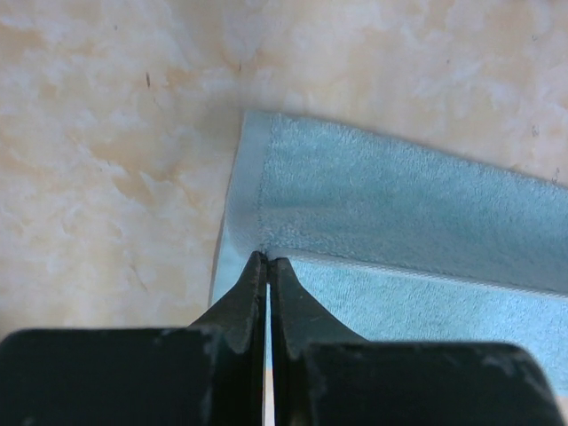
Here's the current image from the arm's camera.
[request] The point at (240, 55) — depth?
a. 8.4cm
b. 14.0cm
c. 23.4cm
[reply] c
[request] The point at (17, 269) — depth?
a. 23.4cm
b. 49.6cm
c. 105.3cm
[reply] a
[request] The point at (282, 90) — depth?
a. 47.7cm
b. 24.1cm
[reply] b
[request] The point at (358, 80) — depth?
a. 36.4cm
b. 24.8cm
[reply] b
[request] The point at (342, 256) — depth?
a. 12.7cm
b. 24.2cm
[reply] b
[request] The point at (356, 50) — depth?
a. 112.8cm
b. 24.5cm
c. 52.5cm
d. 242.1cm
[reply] b
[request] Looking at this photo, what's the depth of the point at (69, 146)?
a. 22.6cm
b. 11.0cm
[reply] a
